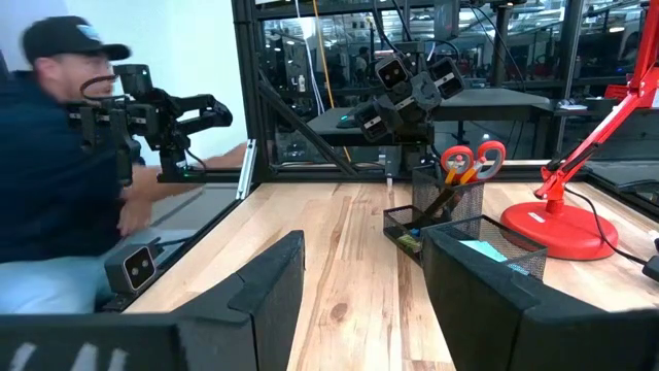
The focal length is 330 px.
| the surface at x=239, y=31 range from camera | 71 cm. |
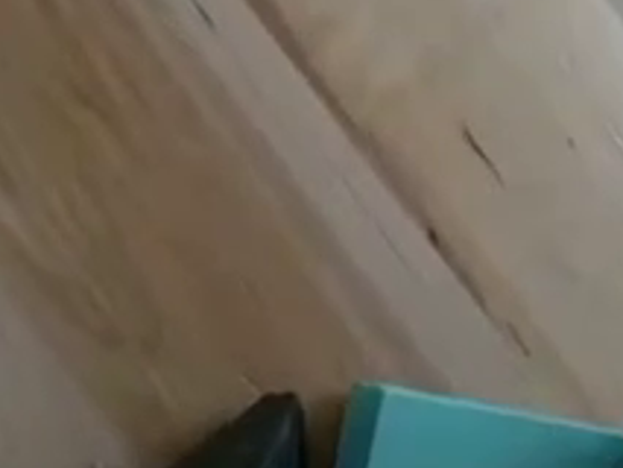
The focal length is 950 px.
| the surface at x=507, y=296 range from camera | 10 cm. |
